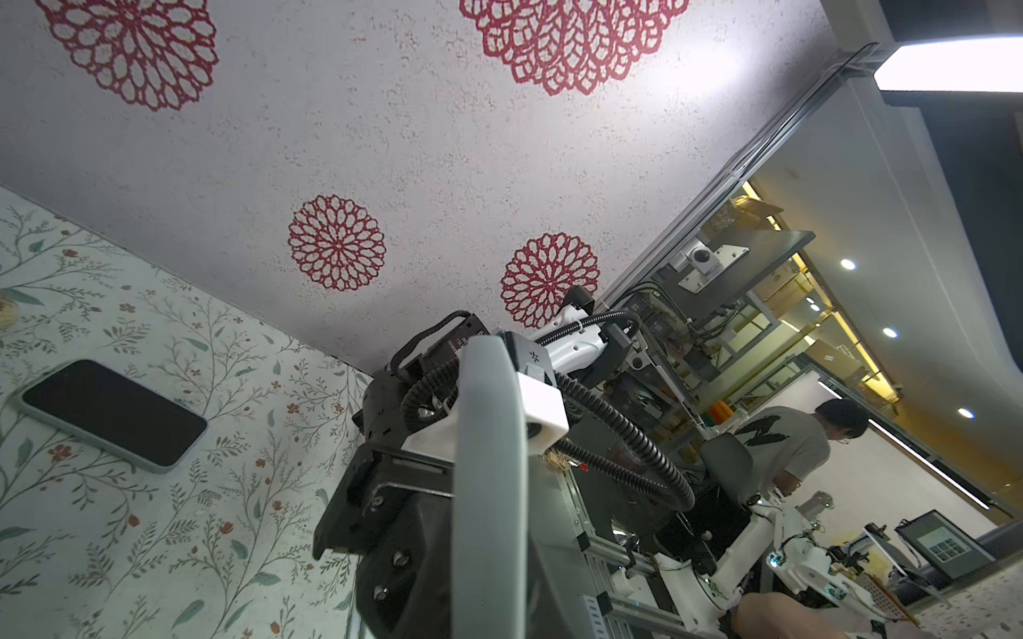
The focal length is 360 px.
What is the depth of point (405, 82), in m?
0.559
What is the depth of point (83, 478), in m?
0.340
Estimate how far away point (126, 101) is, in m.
0.521
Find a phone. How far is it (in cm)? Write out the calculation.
Position in the image: (83, 398)
Edge pixels: (95, 445), (127, 378)
Apparent size = √((127 - 95)² + (445 - 378)²) = 74 px
True size ≈ 7.8 cm
Depth = focal length × true size / apparent size = 360 × 7.8 / 74 = 37.9 cm
